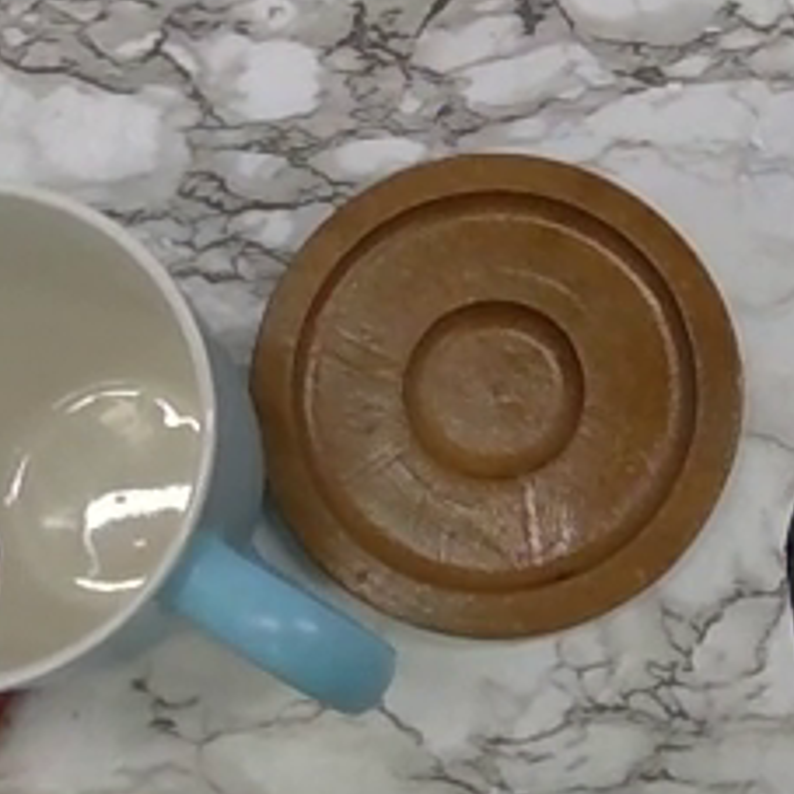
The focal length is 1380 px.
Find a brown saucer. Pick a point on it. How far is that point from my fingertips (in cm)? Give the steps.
Where the fingertips would meet: pixel (390, 525), depth ≈ 14.9 cm
Brown saucer: pixel (494, 379), depth ≈ 31.1 cm
Ahead = object depth − fingertip depth = 31.1 − 14.9 = 16.2 cm
Right of the fingertips ≈ 1.6 cm
Down from the fingertips ≈ -1.3 cm
Total distance = √(ahead² + right² + down²) = √(16.2² + 1.6² + (-1.3)²) = 16.3 cm
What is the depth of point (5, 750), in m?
0.30
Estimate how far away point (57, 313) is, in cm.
27.6
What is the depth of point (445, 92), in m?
0.33
